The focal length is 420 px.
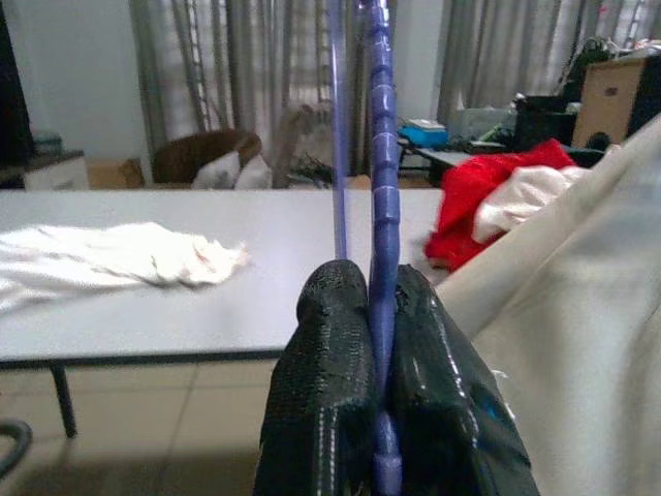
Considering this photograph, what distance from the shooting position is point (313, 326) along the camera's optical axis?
6.8 centimetres

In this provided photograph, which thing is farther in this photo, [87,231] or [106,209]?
[106,209]

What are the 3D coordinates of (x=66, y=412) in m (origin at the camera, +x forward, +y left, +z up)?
(1.102, 0.698, -0.426)

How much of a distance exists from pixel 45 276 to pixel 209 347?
23.9 centimetres

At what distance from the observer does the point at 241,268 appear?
574 mm

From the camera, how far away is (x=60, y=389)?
106.9cm

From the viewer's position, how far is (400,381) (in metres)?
0.06

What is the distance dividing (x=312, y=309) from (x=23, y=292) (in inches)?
20.03

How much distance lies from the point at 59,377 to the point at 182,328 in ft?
2.82

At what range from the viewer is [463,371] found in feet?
0.20

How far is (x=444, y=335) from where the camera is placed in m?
0.07

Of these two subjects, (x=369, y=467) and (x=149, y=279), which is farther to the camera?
(x=149, y=279)

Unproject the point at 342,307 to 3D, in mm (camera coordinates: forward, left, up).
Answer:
(72, -1, -10)

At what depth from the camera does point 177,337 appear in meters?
0.41

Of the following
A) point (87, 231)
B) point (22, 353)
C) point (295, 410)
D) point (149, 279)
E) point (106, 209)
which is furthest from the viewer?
point (106, 209)

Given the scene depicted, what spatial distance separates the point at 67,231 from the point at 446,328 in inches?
27.98

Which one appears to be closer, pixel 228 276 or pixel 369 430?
pixel 369 430

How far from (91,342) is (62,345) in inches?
0.97

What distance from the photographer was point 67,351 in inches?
15.30

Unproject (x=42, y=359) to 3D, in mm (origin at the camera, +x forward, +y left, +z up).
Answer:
(381, 263, -99)

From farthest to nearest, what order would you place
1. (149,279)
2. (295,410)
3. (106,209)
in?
1. (106,209)
2. (149,279)
3. (295,410)

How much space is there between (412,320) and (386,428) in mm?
17

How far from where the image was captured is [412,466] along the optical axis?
0.06 m
